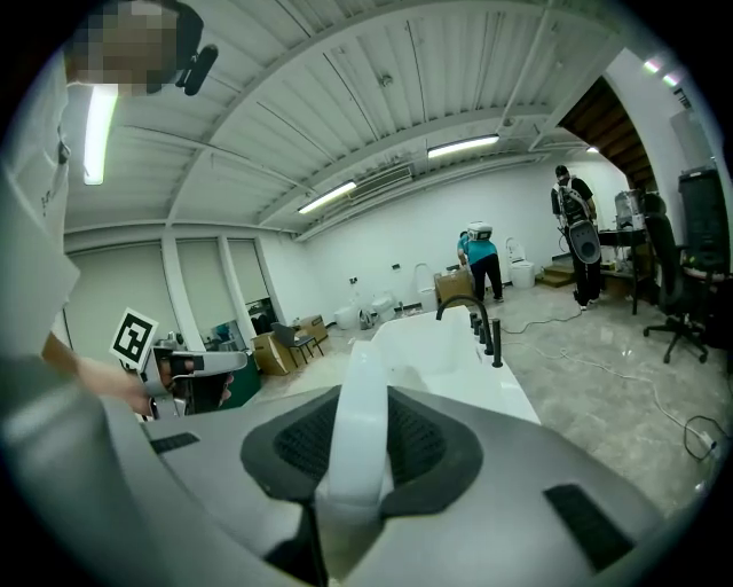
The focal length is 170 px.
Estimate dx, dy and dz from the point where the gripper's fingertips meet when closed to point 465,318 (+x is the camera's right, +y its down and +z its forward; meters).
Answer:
(0.675, 0.064, 0.976)

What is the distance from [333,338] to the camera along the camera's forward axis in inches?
132.44

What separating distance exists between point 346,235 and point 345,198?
86.4 cm

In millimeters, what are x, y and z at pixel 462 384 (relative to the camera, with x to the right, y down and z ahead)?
(661, 582, 1051)

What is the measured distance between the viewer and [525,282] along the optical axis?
2576 millimetres

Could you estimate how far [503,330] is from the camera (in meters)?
1.666

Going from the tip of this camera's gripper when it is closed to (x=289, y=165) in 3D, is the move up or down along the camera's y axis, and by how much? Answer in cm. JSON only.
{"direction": "up", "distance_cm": 194.1}

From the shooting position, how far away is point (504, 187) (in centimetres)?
263.5

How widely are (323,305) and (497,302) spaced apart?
3.827m

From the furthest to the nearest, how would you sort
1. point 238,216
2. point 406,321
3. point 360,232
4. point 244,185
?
1. point 360,232
2. point 238,216
3. point 244,185
4. point 406,321

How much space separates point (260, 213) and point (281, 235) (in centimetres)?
79.3

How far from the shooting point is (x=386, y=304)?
3444 millimetres

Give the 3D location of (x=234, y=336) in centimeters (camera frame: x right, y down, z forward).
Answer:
(-225.5, 60.4, 250.0)

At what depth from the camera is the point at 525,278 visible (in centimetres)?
255.6

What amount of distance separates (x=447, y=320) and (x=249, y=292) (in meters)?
3.198

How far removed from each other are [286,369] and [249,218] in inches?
108.70

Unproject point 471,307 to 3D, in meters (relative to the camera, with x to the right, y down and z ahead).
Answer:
(1.762, 0.117, 2.674)

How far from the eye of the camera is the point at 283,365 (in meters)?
2.285

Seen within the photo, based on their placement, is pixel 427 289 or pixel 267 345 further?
pixel 427 289

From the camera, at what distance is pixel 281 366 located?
7.380 feet

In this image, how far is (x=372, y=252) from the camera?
12.554 ft

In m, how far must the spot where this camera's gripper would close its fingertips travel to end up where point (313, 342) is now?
2.991

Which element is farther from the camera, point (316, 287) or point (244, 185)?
point (316, 287)

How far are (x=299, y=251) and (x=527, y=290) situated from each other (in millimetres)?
4857

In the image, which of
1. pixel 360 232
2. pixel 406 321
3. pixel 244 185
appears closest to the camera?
pixel 406 321

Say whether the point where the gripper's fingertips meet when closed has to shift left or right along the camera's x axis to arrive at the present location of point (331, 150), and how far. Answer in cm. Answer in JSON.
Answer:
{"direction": "left", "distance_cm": 48.5}

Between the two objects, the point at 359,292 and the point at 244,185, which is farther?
the point at 359,292
